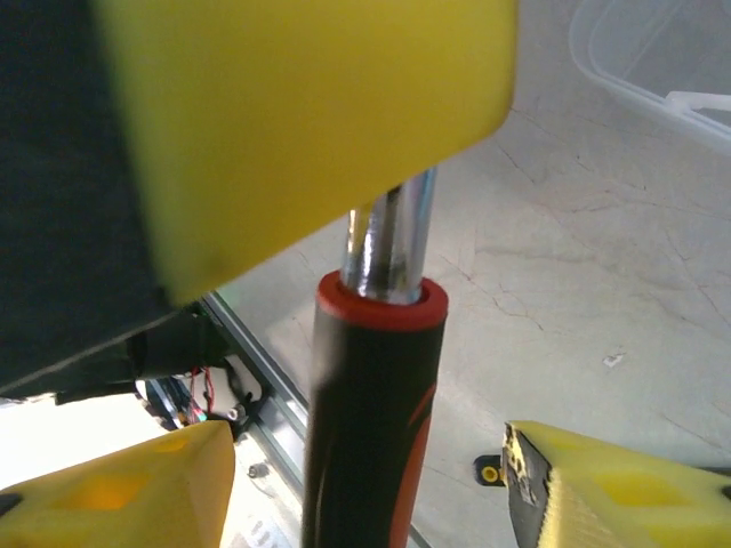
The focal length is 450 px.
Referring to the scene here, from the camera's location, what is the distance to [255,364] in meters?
0.373

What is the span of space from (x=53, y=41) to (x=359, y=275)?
3.8 cm

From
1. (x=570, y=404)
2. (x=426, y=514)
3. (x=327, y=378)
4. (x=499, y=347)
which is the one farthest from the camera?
(x=426, y=514)

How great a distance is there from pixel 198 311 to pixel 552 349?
0.296 metres

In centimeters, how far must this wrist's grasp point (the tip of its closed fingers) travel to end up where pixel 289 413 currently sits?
27.4

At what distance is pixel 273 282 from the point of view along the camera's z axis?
14.38 inches

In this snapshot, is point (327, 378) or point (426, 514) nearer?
point (327, 378)

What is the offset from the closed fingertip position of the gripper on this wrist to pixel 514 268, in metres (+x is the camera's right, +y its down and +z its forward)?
(0.089, -0.039, 0.169)

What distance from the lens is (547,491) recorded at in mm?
72

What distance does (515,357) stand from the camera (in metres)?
0.259

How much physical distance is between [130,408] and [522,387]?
423 millimetres

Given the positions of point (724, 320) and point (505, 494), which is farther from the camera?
point (505, 494)

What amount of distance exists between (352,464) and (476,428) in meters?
0.227

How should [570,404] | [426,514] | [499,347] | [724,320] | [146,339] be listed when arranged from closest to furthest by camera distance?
[724,320] < [570,404] < [499,347] < [426,514] < [146,339]

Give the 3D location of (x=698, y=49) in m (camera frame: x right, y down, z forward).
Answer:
(0.165, -0.110, 0.217)

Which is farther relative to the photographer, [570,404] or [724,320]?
[570,404]

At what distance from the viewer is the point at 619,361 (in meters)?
0.230

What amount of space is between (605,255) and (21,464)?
619 millimetres

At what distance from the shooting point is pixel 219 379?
387 millimetres

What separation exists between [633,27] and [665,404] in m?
0.194

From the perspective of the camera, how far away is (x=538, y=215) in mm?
255

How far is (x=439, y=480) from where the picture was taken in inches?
11.07

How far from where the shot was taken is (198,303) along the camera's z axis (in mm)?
408

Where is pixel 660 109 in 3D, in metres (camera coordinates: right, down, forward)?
(0.152, -0.084, 0.225)

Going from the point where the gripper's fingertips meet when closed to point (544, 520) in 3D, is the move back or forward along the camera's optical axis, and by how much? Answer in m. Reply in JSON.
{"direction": "back", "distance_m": 0.020}

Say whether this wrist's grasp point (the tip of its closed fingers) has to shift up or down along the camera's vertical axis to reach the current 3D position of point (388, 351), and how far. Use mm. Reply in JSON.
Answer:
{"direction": "up", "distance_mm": 25}

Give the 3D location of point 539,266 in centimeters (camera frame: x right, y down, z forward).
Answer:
(10.2, -0.5, 25.4)
